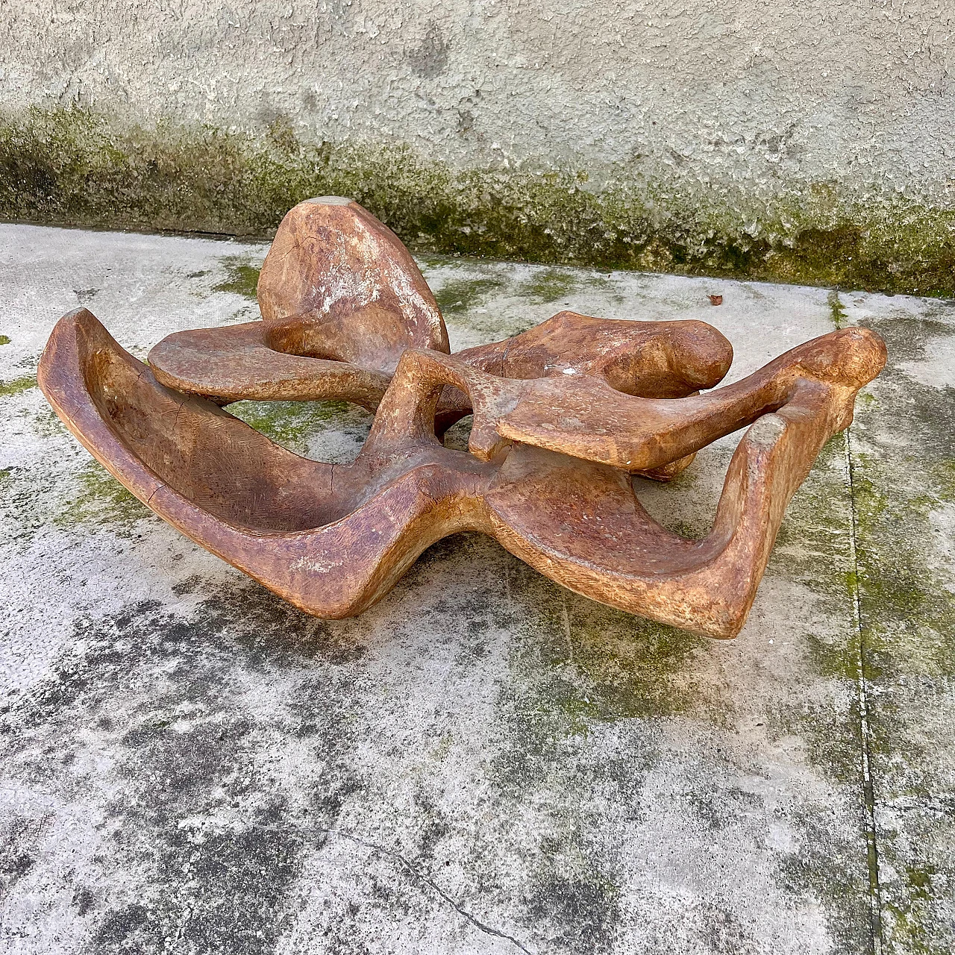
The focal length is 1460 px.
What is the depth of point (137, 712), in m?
1.787
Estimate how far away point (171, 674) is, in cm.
183.5
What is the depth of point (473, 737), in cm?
175.0
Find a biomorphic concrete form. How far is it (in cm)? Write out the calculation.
Pixel: (428, 486)
Opposite edges: (44, 389), (812, 463)
Size in the image = √((812 - 44)² + (463 - 389)²) = 772 px
Actual size ≈ 100.0 cm
Distance = focal length × actual size / size in the image = 1460 × 100.0 / 772 = 189.1 cm
